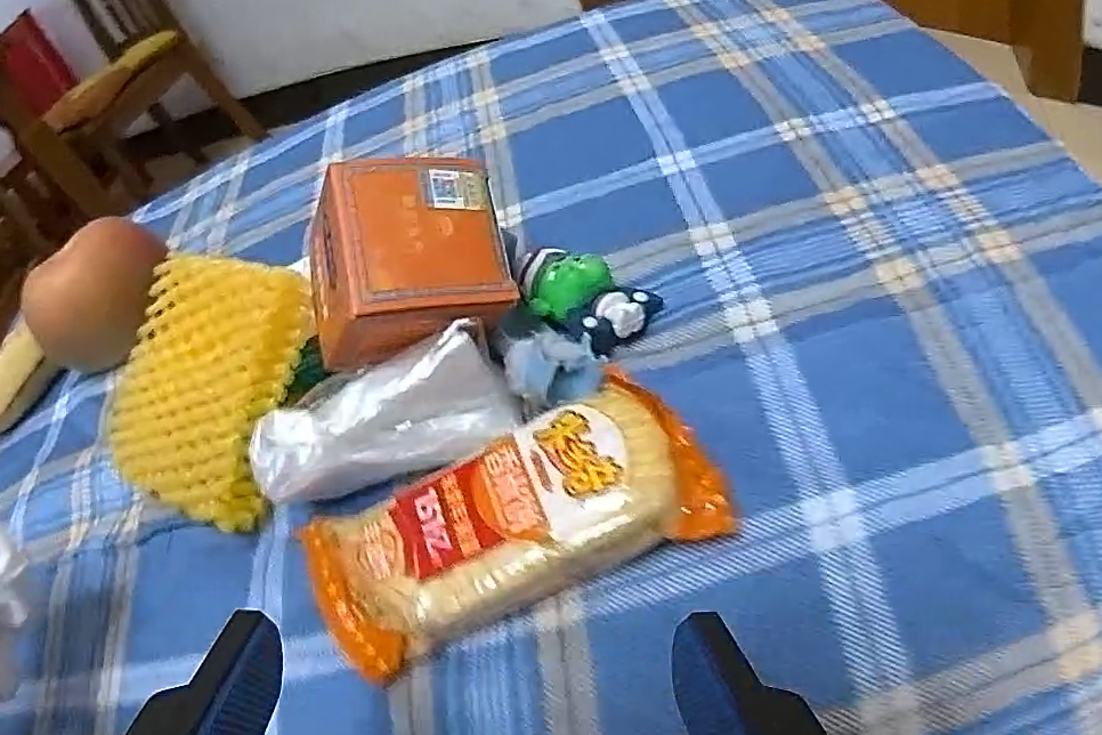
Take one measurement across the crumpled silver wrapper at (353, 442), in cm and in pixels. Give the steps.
Real size ≈ 7.0 cm
Edges: (260, 488), (500, 371)
Apparent size = √((500 − 260)² + (488 − 371)²) = 267 px
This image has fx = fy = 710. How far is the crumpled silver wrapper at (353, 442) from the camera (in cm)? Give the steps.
Distance = focal length × real size / apparent size = 710 × 7.0 / 267 = 18.6 cm
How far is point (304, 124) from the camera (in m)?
0.374
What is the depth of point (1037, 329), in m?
0.146
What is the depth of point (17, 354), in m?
0.303
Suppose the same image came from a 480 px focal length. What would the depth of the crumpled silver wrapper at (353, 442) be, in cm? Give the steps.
Distance = focal length × real size / apparent size = 480 × 7.0 / 267 = 12.6 cm
